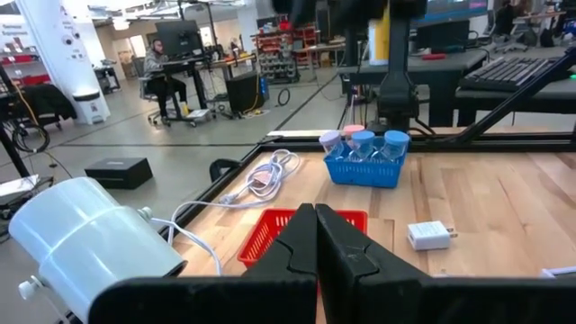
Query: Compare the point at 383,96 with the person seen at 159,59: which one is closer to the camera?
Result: Checking the point at 383,96 against the person seen at 159,59, the one with less depth is the point at 383,96.
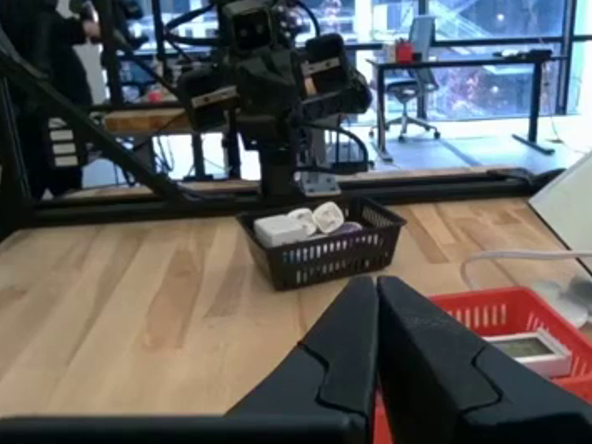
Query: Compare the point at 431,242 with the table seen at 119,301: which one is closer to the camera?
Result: Checking the point at 431,242 against the table seen at 119,301, the one with less depth is the table seen at 119,301.
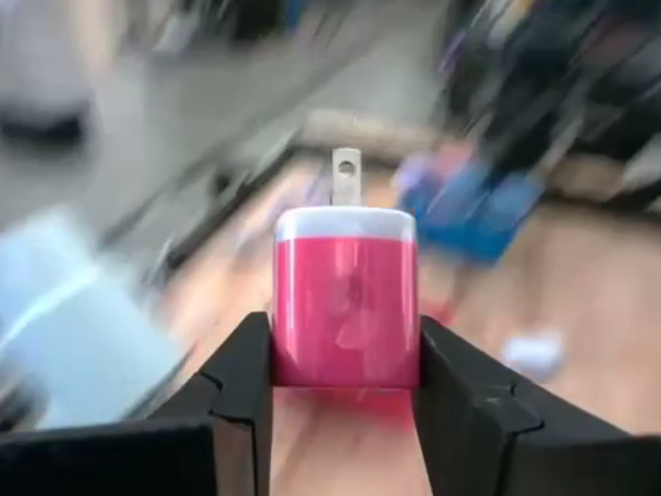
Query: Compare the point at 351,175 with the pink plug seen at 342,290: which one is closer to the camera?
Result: Checking the point at 351,175 against the pink plug seen at 342,290, the one with less depth is the pink plug seen at 342,290.
